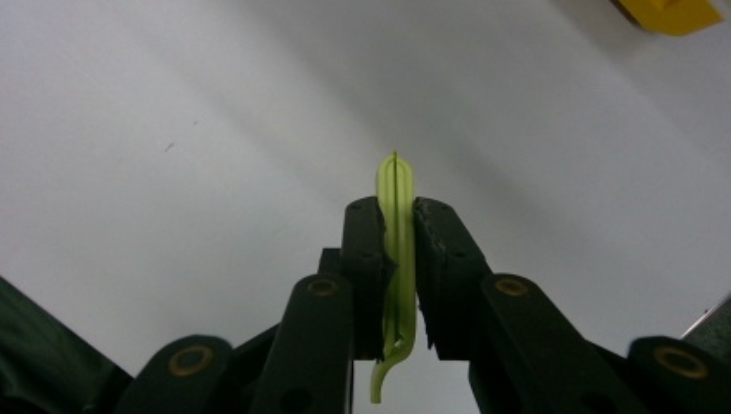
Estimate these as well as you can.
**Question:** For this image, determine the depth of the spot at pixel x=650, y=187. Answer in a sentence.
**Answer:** The distance from the camera to the spot at pixel x=650, y=187 is 7.8 inches.

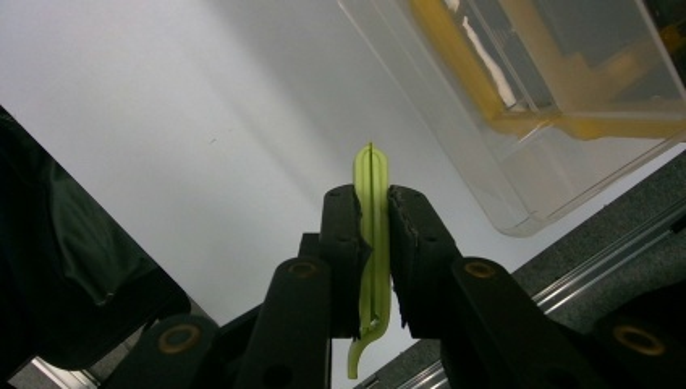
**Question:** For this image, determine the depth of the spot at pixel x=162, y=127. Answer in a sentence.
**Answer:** The distance from the camera to the spot at pixel x=162, y=127 is 12.2 inches.

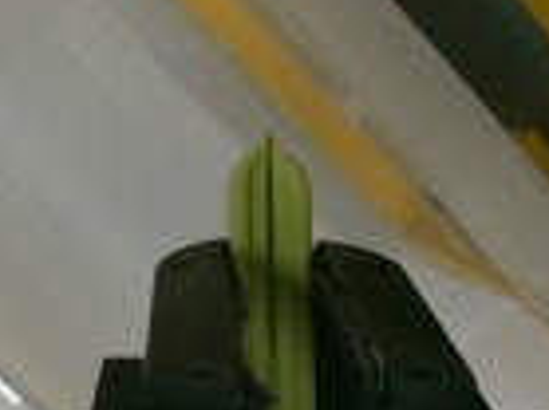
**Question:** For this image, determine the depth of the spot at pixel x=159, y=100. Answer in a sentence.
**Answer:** The distance from the camera to the spot at pixel x=159, y=100 is 11.9 inches.

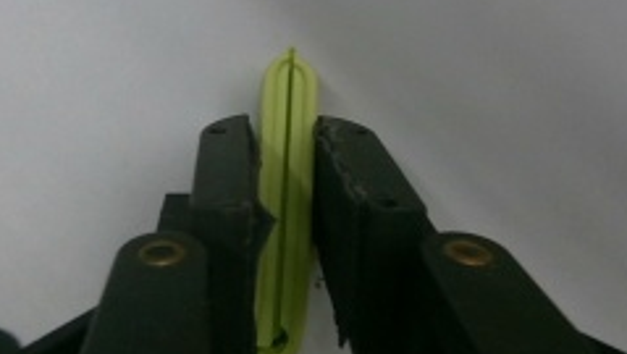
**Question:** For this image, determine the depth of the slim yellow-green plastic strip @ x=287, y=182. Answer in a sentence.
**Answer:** The distance from the camera to the slim yellow-green plastic strip @ x=287, y=182 is 3.7 inches.

